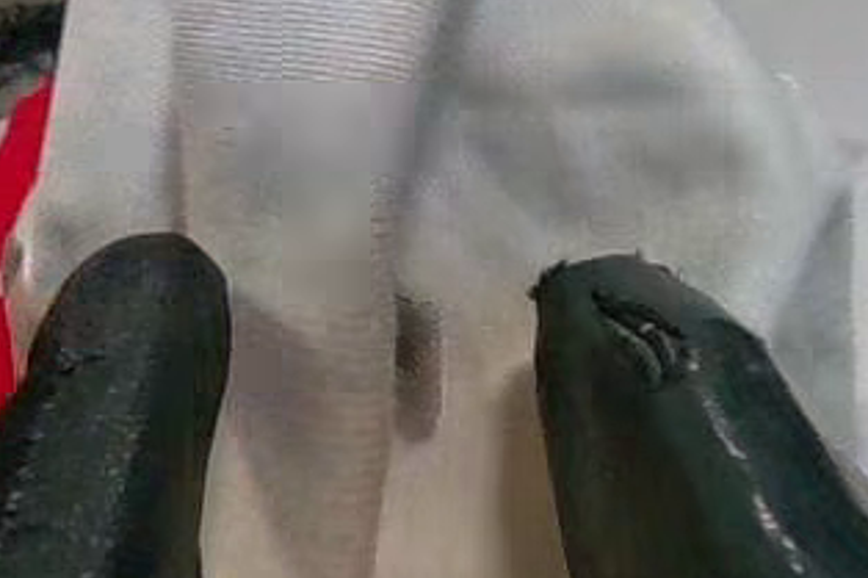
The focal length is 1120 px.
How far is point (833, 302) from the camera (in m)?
0.109
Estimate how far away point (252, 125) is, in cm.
10.4
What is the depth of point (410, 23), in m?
0.102
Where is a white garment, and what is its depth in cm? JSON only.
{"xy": [388, 51], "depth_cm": 10.1}
